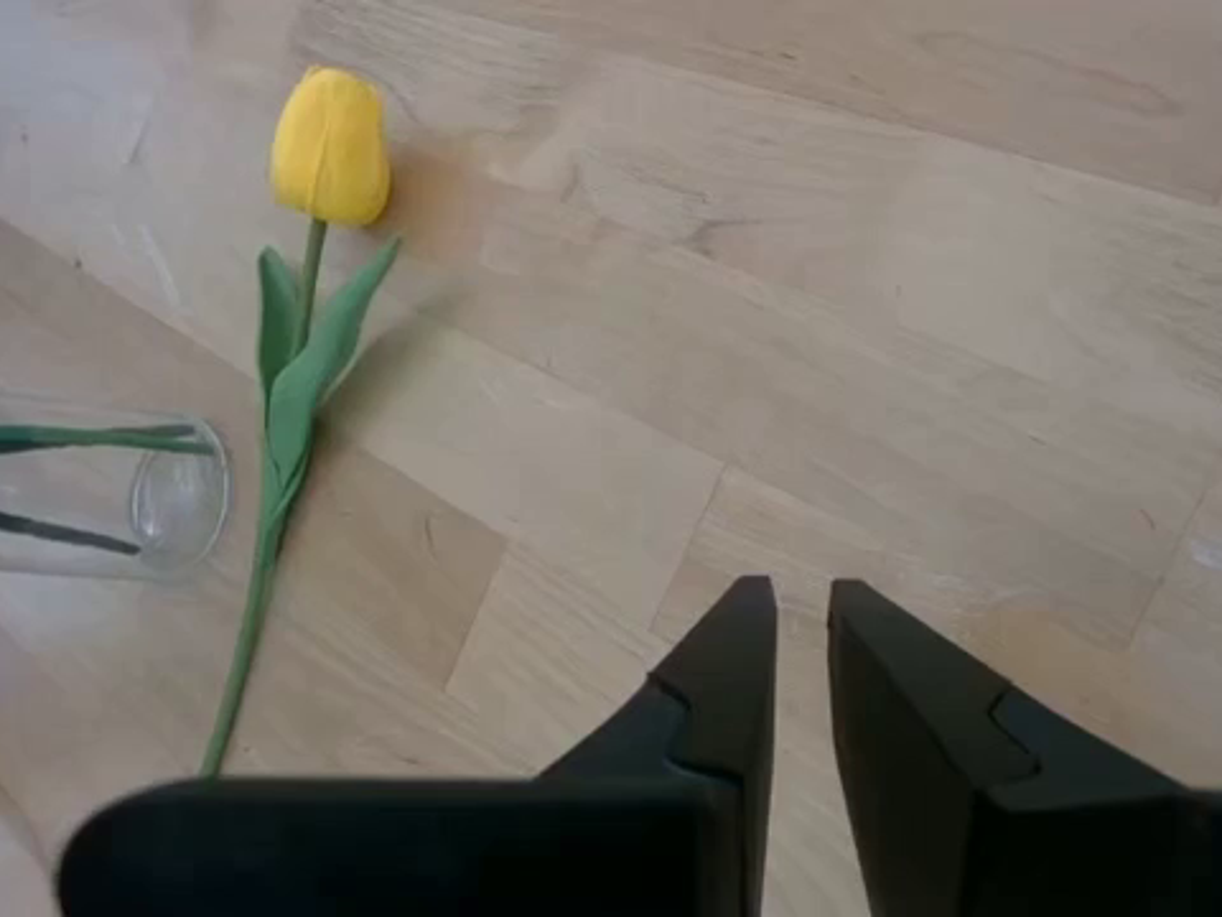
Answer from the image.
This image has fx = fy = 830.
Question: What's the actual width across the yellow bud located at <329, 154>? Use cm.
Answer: 3.2cm

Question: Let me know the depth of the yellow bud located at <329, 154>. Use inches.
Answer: 9.7in

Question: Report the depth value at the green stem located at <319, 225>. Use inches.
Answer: 10.6in

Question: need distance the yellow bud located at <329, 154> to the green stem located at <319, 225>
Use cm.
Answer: 3.1cm

